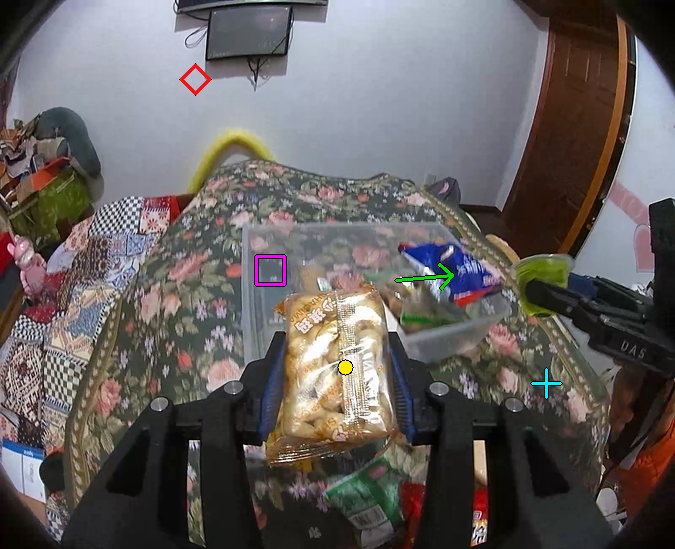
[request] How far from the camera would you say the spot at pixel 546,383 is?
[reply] around 231 mm
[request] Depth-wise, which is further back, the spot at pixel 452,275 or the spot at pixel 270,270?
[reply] the spot at pixel 270,270
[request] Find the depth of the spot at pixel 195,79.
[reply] around 860 mm
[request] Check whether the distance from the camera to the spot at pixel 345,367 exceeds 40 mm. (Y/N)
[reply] Y
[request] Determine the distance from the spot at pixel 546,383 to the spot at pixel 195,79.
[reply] around 1589 mm
